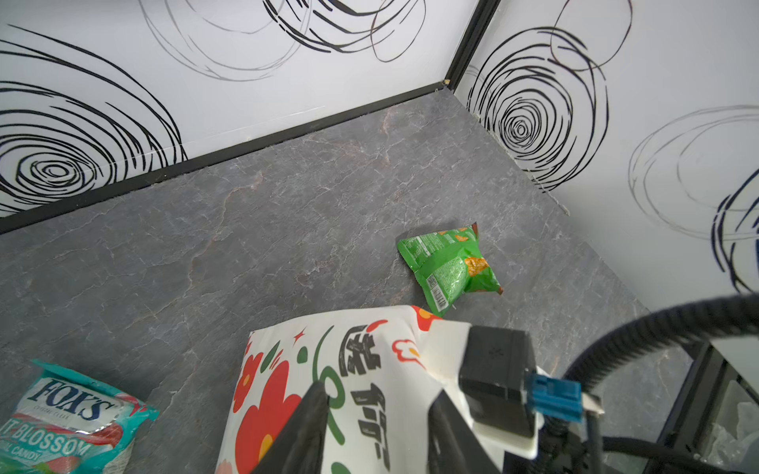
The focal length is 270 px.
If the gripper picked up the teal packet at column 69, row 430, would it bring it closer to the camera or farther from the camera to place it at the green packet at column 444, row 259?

farther

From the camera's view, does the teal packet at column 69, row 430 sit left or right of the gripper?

left

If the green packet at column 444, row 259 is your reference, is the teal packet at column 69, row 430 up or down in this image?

down

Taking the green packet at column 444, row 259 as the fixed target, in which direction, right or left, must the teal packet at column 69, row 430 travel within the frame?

right

